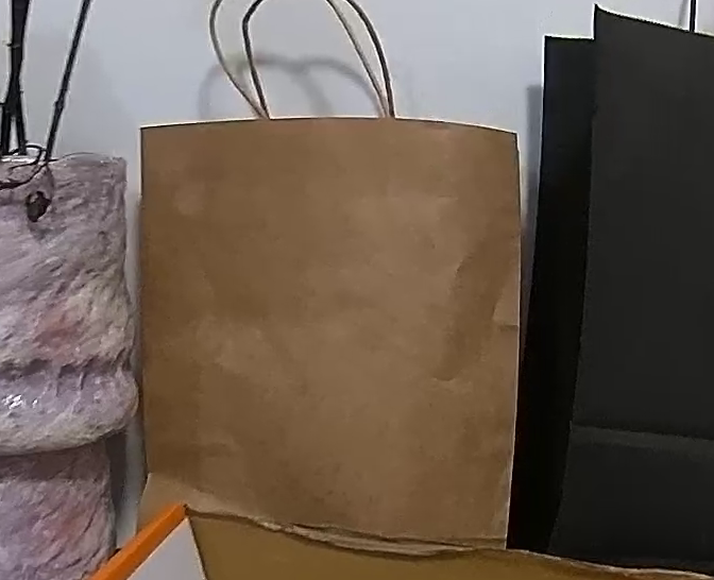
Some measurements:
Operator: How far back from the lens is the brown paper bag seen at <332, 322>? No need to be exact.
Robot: I'd say 41 cm.
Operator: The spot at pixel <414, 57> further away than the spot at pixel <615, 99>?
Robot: yes
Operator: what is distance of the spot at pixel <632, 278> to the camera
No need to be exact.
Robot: The camera is 36 cm from the spot at pixel <632, 278>.
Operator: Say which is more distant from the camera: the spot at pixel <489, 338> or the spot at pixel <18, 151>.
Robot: I think the spot at pixel <489, 338>.
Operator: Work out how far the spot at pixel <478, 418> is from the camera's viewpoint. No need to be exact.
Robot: That's 41 cm.
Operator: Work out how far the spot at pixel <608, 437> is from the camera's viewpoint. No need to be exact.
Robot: I'd estimate 37 cm.
